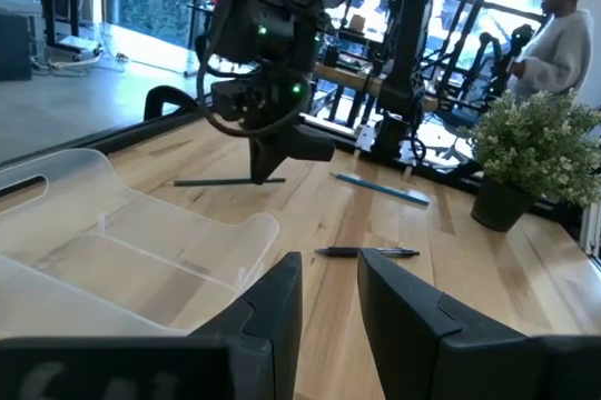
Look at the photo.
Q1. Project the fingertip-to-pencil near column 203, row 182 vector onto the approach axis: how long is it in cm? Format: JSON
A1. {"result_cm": 36.4}

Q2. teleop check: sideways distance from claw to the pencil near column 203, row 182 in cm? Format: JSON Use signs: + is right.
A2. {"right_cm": -13.4}

